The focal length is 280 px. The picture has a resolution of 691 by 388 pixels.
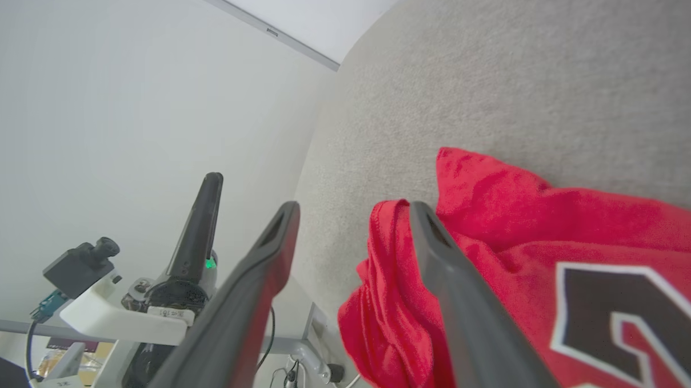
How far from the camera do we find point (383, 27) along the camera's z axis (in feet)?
1.392

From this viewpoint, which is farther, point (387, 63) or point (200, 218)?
point (387, 63)

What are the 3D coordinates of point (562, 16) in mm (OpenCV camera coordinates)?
(135, -111, 165)

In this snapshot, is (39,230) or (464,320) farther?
(39,230)

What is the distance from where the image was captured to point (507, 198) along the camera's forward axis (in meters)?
0.147

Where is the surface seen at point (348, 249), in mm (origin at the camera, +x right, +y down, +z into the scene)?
(3, 60, 301)

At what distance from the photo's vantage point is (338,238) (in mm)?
325

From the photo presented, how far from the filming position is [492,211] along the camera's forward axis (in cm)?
15.4

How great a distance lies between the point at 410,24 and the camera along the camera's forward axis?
1.124 ft

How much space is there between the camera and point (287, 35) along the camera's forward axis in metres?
0.842

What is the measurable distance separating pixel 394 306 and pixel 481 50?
20.3 centimetres

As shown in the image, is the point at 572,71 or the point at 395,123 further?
the point at 395,123

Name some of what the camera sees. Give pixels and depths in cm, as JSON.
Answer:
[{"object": "red garment", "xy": [559, 220], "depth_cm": 12.7}]

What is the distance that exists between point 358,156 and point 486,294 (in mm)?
281

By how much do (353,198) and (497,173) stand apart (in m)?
0.181

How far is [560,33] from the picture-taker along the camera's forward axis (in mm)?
162

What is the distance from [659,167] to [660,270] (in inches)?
1.72

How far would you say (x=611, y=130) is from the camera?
0.125 metres
